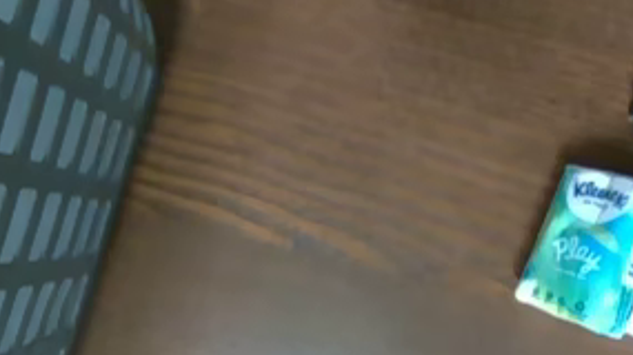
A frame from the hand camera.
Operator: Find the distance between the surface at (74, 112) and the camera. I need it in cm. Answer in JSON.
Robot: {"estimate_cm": 29.6}
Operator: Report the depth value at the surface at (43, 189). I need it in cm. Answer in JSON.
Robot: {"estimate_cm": 28.5}
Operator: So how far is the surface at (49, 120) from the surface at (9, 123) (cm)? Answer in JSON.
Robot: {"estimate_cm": 3.2}
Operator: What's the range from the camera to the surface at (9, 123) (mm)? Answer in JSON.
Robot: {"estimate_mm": 246}
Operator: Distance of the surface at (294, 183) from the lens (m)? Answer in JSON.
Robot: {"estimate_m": 0.389}
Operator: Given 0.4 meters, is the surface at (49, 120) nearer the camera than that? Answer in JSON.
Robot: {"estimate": true}
